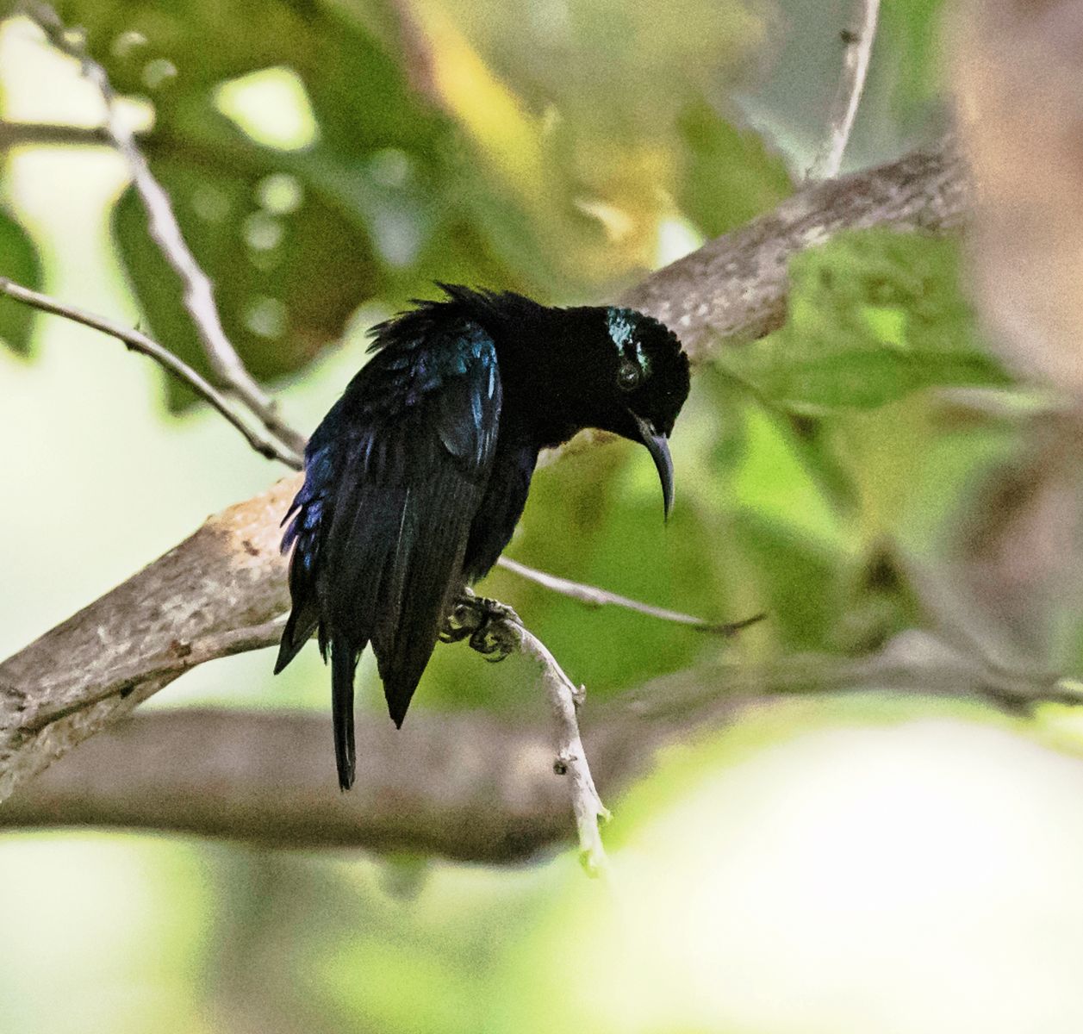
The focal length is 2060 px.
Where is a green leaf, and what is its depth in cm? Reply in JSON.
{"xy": [868, 327], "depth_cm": 39.3}
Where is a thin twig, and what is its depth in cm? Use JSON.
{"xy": [620, 600], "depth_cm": 41.2}
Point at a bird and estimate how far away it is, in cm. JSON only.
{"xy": [451, 469], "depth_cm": 34.2}
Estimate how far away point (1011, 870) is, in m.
0.415
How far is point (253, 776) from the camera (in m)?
0.465
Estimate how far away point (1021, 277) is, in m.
0.377
